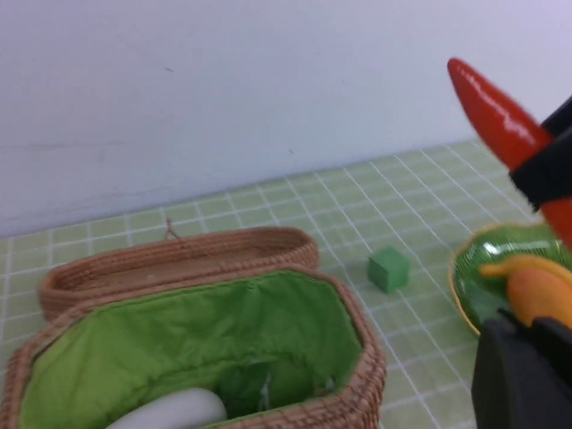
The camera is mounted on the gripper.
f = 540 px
[request] Point (391, 247) or point (432, 92): which one is nearer the camera? Reply in plain English.
[reply] Point (391, 247) is nearer the lens.
[request] How far does point (162, 391) lie from the point of view of this shot, in millimeters? Reply in plain English.
[reply] It's roughly 454 mm from the lens.
[request] does point (318, 155) exceed 1400 mm in distance from the camera
[reply] No
[request] Straight-line distance, point (318, 155) to point (432, 92), in millimeters? Reply in plain English.
[reply] Estimated: 195 mm.
[request] Need depth of point (361, 192) from the camera. Give it in millimeters. Reply in plain English.
[reply] About 755 mm.
[request] Could you work out the distance between point (391, 247) and point (361, 192), in millimeters? Reply in plain English.
[reply] Approximately 164 mm.
[request] Please estimate how far point (88, 385) lies from point (360, 368). Give it in millimeters. Reply in plain English.
[reply] Straight line: 219 mm.
